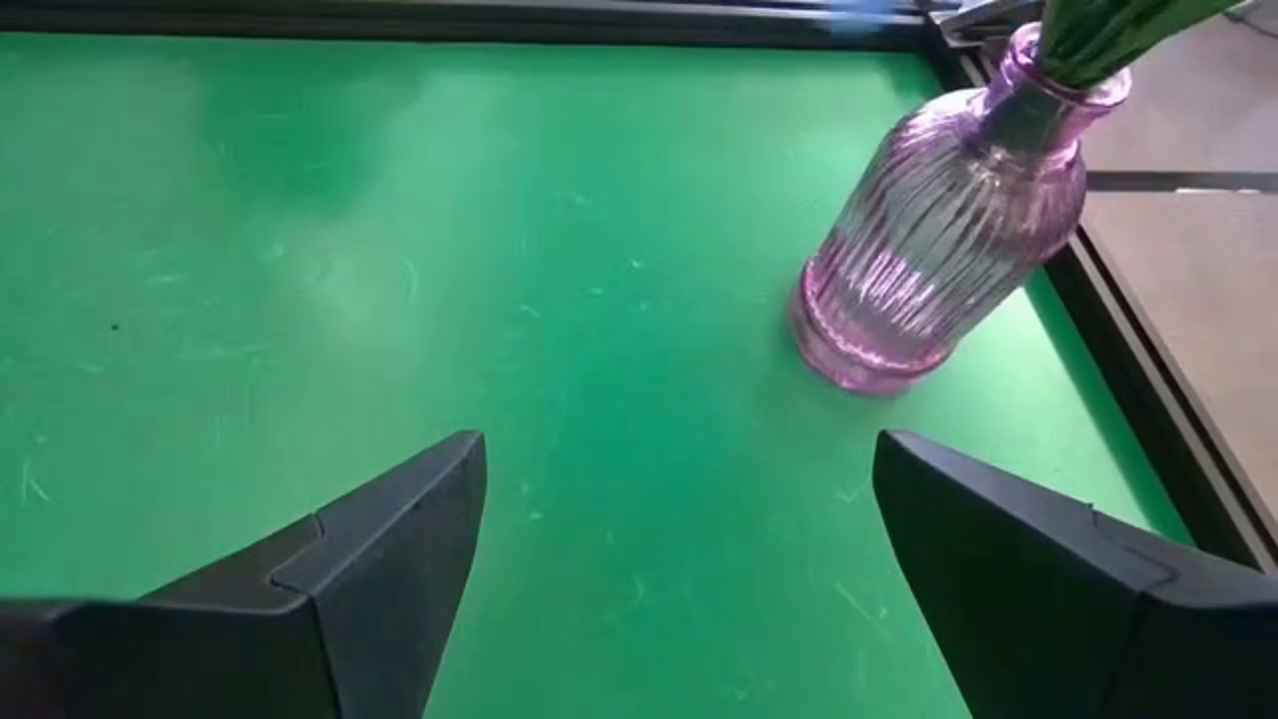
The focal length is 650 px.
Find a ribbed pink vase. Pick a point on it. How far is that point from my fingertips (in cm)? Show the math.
Where the fingertips would meet: at (698, 463), depth: about 10.9 cm
Ribbed pink vase: at (939, 238), depth: about 18.7 cm
Forward = object depth - fingertip depth = 18.7 - 10.9 = 7.8 cm
Right of the fingertips: about 7.7 cm
Down from the fingertips: about -5.2 cm
Straight-line distance = sqrt(forward^2 + right^2 + down^2) = sqrt(7.8^2 + 7.7^2 + (-5.2)^2) = 12.1 cm
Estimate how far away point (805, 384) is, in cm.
25.1
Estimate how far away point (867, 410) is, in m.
0.251
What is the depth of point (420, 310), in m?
0.235
